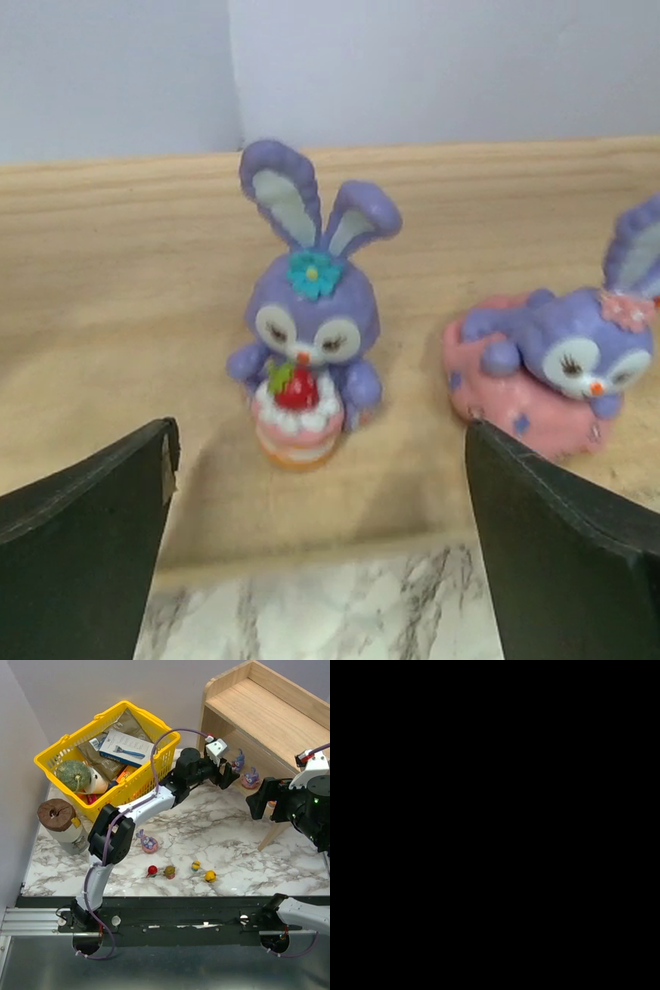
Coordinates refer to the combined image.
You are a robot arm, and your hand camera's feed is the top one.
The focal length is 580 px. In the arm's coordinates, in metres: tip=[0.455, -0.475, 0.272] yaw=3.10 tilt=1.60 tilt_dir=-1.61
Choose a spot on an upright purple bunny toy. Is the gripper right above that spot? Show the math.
Upright purple bunny toy: at (304, 332)
Going straight down, the gripper lands at: (319, 490)
Gap right in the picture: about -0.005 m
Gap up in the picture: about 0.023 m
Picture right, in the arm's axes = (cos(yaw), sin(yaw)) = (cos(3.10), sin(3.10)) = (-0.999, 0.042)
Picture up, in the arm's axes = (-sin(yaw), cos(yaw)) = (-0.042, -0.999)
Move = gap right * picture right + gap up * picture up = -0.005 * (-0.999, 0.042) + 0.023 * (-0.042, -0.999) = (0.004, -0.023) m
Target = tip + move = (0.455, -0.475) + (0.004, -0.023) = (0.459, -0.498) m
Length of the move = sqrt(0.004^2 + (-0.023)^2) = 0.023 m
Lined up (within 0.02 m)? 0.023 >= 0.02, so no
